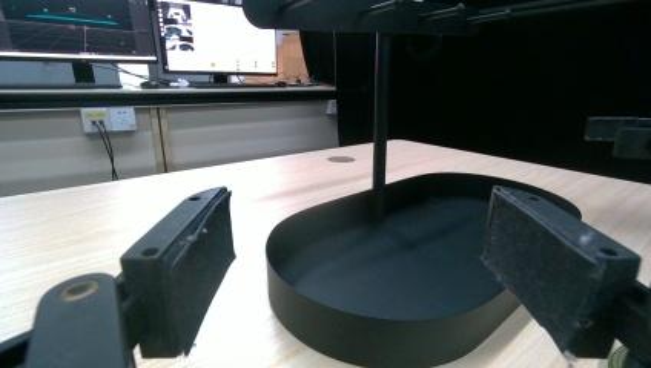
In three-dimensional space, how far apart are the spot at pixel (54,123) and the spot at pixel (191,51)? Close to 69.8 cm.
Point to the tray. (361,338)
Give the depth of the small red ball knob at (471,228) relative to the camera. I can't find the small red ball knob in this picture.
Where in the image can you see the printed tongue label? I can't spot any printed tongue label.
What's the depth of the spot at pixel (594,319) in this frame? Estimated at 5.6 cm.
